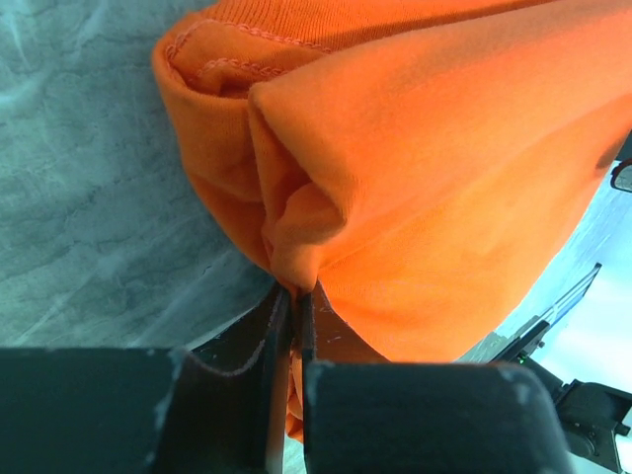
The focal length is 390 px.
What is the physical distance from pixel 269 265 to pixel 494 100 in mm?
88

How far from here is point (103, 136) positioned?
3.42 inches

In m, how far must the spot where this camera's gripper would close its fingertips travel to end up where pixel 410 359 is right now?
0.089

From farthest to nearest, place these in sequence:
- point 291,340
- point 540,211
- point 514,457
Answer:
point 540,211 → point 291,340 → point 514,457

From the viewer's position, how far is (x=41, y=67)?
74 mm

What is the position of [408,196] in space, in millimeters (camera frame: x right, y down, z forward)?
(30, -14, 124)

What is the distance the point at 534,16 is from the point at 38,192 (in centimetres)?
15.2

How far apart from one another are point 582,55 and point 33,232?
0.172m

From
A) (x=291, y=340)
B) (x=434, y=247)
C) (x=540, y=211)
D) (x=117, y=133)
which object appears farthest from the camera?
(x=540, y=211)

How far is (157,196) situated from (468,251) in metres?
0.149

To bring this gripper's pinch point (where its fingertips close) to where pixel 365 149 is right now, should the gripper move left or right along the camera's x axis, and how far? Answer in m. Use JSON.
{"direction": "right", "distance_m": 0.019}

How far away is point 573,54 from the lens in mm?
128

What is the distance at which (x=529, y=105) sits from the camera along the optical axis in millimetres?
127

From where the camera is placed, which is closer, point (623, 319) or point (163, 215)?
point (163, 215)

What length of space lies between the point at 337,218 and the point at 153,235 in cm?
5.1

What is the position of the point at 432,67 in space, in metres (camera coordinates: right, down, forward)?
(0.033, -0.048, 0.108)

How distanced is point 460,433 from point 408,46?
103 millimetres

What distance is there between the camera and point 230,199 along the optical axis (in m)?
0.111

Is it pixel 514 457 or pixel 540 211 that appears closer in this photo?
pixel 514 457

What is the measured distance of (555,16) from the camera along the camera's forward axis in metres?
0.127

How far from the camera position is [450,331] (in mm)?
211

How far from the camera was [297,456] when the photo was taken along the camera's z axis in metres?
0.232

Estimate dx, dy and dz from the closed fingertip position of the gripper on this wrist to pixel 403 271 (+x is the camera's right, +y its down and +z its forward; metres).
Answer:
(0.044, -0.004, 0.018)

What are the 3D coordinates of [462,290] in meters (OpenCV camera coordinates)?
(0.078, 0.027, 0.202)

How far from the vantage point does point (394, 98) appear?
104 millimetres

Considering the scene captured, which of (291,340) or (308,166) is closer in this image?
(308,166)

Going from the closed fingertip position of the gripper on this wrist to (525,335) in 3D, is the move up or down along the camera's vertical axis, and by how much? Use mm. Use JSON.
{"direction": "down", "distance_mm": 119}
